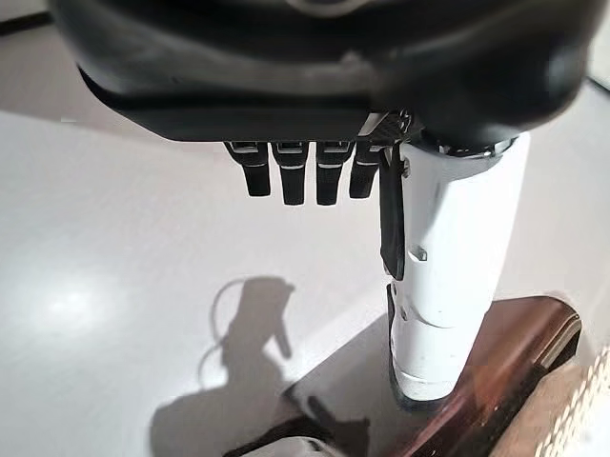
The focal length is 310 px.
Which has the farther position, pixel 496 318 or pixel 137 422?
pixel 137 422

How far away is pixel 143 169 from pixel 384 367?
0.64 metres

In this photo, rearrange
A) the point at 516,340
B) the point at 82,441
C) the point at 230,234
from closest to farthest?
the point at 516,340, the point at 82,441, the point at 230,234

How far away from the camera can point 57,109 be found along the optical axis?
0.74 m

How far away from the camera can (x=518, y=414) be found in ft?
0.80

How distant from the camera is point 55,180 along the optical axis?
65.3 cm

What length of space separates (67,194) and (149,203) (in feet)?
0.54

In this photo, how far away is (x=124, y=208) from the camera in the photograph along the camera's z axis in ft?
2.10

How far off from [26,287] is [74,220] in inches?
5.57

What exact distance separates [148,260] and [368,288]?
0.43 metres

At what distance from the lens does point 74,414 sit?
1.555ft

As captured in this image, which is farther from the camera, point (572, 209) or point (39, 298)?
point (572, 209)

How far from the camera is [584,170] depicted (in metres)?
0.84

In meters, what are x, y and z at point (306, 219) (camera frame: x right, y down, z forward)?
(-0.014, -0.009, 0.669)

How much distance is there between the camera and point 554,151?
0.85m

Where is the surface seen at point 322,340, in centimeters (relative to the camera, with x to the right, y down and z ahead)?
(1.8, 21.0, 55.8)

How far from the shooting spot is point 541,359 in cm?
27.7

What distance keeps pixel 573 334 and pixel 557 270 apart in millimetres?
483

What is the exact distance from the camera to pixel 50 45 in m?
0.84

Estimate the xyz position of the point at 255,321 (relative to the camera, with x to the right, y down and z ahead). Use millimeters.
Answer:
(-103, 177, 563)

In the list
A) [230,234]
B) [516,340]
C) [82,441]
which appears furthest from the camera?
[230,234]

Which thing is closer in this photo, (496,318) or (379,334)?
(496,318)

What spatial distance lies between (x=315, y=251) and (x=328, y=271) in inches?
1.95
